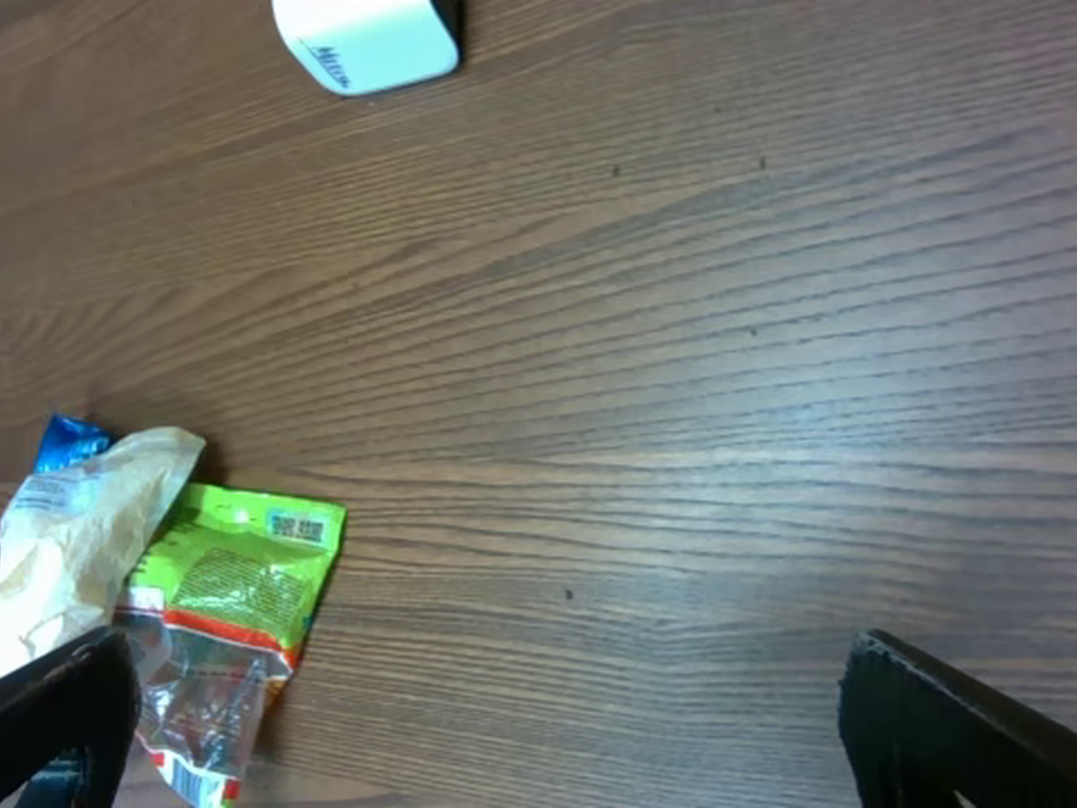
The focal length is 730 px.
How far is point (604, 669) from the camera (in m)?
0.324
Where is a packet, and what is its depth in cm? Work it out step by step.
Location: (229, 575)
Opposite edges: (119, 602), (295, 665)
Size in the image = √((295 − 119)² + (665 − 602)²) = 187 px
Real size ≈ 9.8 cm
Depth = focal length × real size ÷ size in the image = 730 × 9.8 ÷ 187 = 38.3 cm
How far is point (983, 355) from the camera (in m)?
0.278
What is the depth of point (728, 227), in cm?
32.6
